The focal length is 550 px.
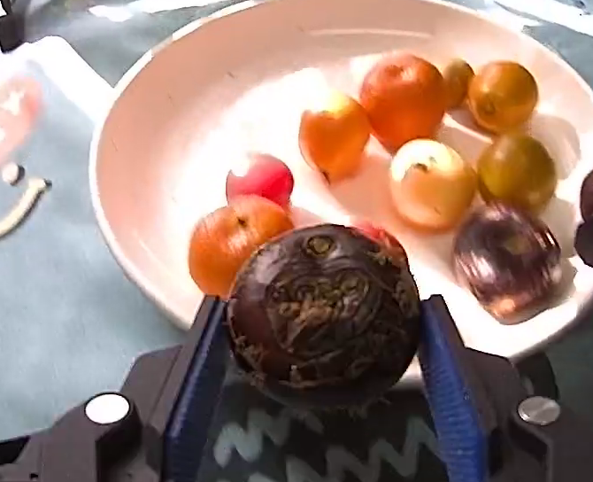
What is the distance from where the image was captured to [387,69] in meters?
0.25

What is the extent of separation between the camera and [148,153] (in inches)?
10.20

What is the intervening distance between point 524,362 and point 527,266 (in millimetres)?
40

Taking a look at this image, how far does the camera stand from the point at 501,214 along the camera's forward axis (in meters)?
0.21

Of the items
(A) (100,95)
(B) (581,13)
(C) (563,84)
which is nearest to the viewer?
(C) (563,84)

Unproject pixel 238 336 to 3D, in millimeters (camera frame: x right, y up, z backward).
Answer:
(-13, -21, -116)

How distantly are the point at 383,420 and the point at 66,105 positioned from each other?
25.1 centimetres

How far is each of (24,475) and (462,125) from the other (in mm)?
266

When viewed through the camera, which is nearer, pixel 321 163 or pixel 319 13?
pixel 321 163

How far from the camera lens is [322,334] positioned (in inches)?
4.28

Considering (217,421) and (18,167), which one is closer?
(217,421)

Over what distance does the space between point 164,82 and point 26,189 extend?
0.313 ft

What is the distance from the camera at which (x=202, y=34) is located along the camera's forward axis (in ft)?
0.98

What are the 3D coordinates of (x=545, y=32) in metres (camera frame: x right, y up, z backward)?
(0.174, 0.142, -0.330)

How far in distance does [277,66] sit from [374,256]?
0.22 metres

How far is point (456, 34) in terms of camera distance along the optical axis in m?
0.31

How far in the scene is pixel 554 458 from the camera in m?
0.06

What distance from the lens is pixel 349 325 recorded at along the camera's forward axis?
0.11 m

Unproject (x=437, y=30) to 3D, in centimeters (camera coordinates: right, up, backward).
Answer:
(8.8, 13.0, -31.3)

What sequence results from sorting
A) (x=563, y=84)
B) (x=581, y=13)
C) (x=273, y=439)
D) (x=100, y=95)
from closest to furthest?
(x=273, y=439)
(x=563, y=84)
(x=100, y=95)
(x=581, y=13)

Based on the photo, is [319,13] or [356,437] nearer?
[356,437]

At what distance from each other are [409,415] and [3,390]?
0.16 metres

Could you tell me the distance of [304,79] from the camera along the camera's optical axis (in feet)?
1.01
